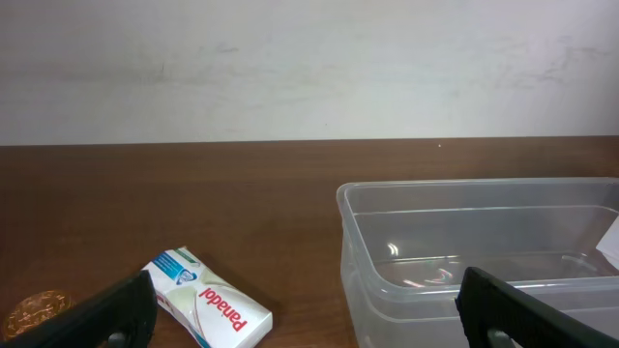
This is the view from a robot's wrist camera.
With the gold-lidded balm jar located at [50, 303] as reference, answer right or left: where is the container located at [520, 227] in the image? right
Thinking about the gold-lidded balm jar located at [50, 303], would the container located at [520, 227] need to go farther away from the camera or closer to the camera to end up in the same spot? closer
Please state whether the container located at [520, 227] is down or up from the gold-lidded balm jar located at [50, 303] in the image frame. up
